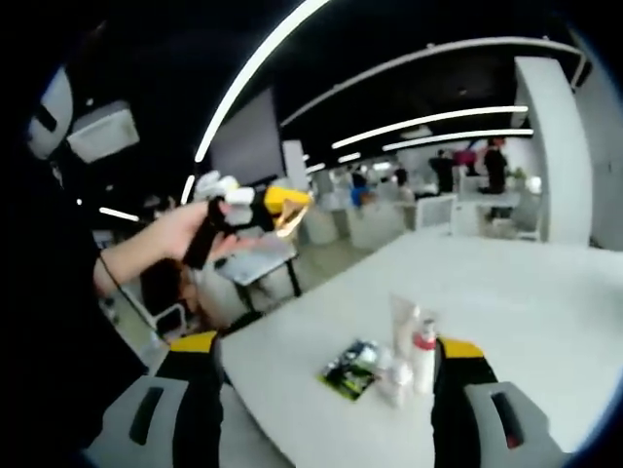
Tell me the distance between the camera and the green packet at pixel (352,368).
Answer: It's roughly 0.375 meters from the lens.
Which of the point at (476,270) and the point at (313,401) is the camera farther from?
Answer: The point at (476,270) is further away.
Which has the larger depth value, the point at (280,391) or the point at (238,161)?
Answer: Farther: the point at (238,161)
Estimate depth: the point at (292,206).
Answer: Depth: 0.212 meters.
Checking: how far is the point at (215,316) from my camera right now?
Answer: Approximately 1.537 meters.
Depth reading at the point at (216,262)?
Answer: I'd say 0.898 meters.
